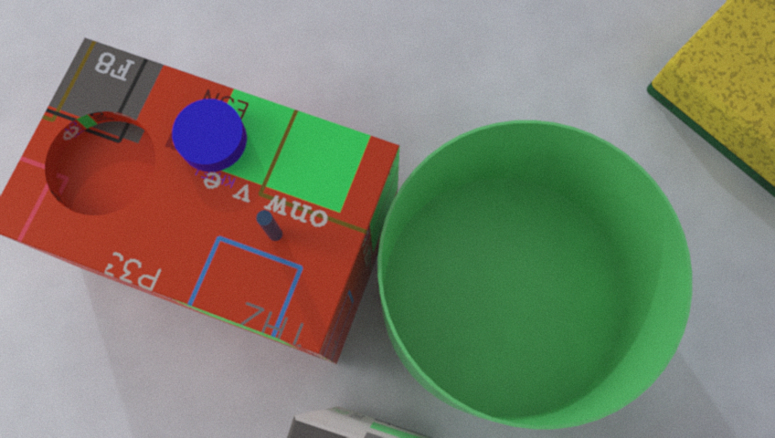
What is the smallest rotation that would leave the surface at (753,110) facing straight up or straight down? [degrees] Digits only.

0

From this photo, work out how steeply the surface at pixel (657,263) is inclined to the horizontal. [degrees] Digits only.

90

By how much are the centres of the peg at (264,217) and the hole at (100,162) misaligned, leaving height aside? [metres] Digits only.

0.069

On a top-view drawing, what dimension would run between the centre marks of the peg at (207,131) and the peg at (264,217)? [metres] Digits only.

0.043

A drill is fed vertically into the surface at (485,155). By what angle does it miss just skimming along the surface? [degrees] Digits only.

0

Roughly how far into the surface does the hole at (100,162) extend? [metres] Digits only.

0.009

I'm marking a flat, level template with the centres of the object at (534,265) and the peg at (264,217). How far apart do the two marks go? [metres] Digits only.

0.092

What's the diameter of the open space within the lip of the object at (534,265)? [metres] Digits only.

0.109

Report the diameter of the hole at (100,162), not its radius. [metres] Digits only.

0.040

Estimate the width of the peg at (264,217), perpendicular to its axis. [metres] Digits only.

0.005

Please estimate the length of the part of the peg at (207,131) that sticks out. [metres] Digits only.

0.008

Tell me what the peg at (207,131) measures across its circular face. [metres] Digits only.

0.025

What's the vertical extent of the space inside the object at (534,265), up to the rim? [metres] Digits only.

0.065

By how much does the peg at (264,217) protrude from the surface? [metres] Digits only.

0.022

